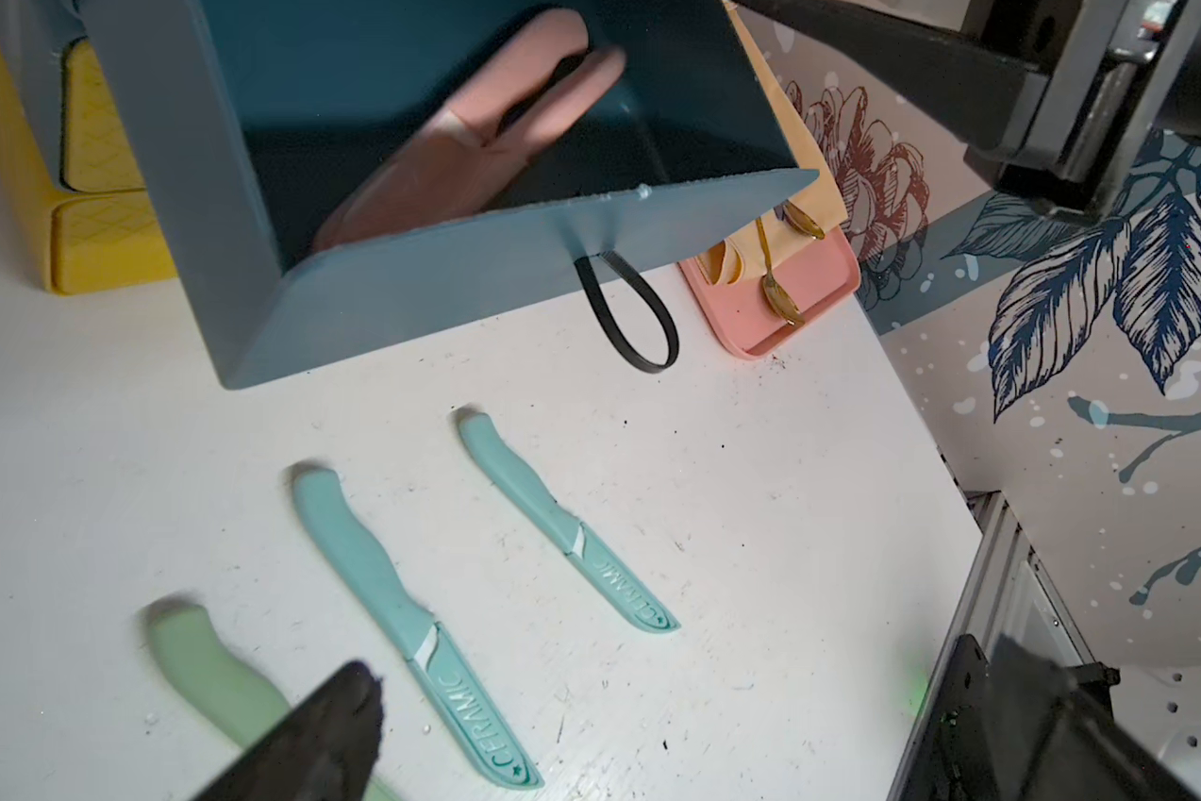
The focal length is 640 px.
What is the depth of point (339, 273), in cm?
11.5
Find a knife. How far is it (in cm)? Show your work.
Pixel: (348, 544)
Edge pixels: (298, 469), (522, 789)
Size in the image = sqrt((522 - 298)^2 + (789 - 469)^2) = 391 px
Real size ≈ 16.9 cm
Depth = focal length * real size / size in the image = 640 * 16.9 / 391 = 27.7 cm
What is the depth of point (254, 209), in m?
0.111
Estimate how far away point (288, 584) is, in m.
0.262
